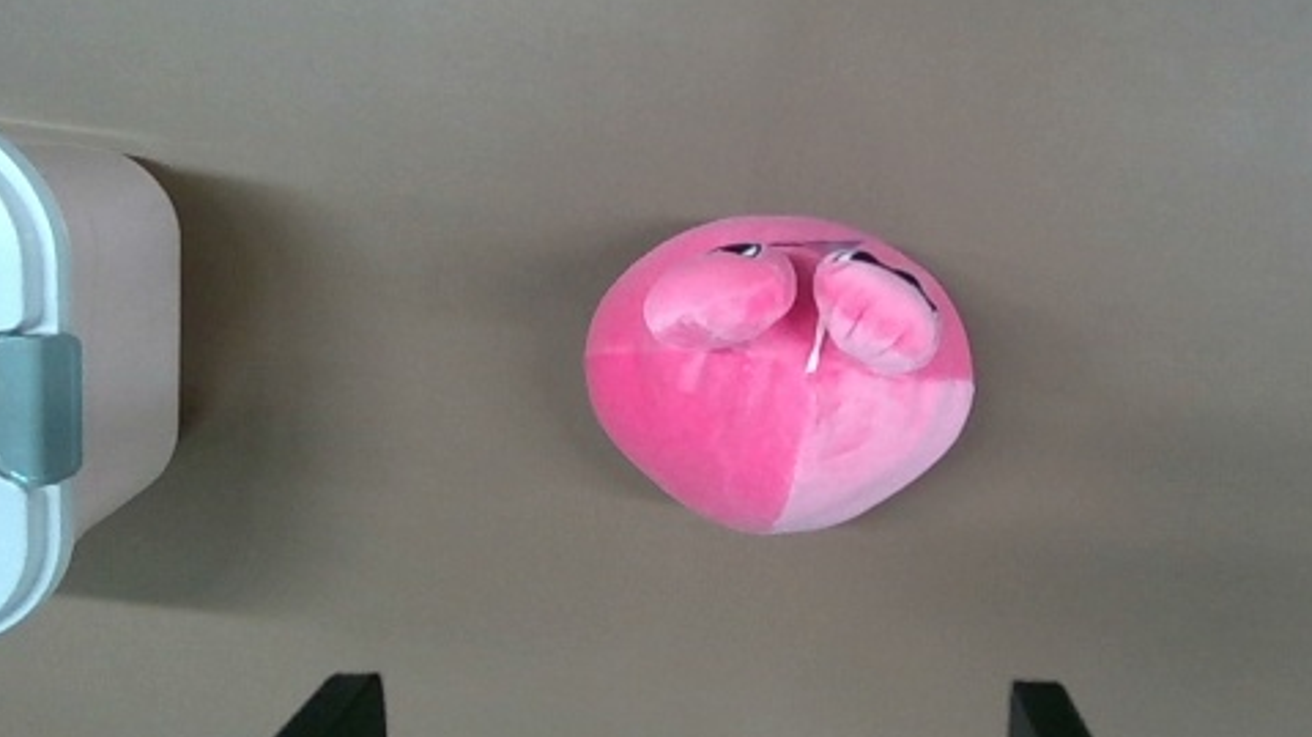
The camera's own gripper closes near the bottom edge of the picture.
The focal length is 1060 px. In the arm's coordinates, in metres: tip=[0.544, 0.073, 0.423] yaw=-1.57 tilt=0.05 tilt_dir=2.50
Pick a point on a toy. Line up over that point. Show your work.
Toy: pixel (779, 373)
Going straight down, the gripper lands at: (767, 361)
Error right in the image ≈ 0.005 m
Error up in the image ≈ -0.005 m
Image right, in the arm's axes = (cos(yaw), sin(yaw)) = (cos(-1.57), sin(-1.57)) = (0.001, -1.000)
Image up, in the arm's axes = (-sin(yaw), cos(yaw)) = (1.000, 0.001)
Move = error right × image right + error up × image up = 0.005 × (0.001, -1.000) + (-0.005) × (1.000, 0.001) = (-0.005, -0.005) m
Target = tip + move = (0.544, 0.073) + (-0.005, -0.005) = (0.539, 0.068) m
Length of the move = √((-0.005)² + (-0.005)²) = 0.007 m
Lined up already (within 0.02 m)? 0.007 < 0.02, so yes
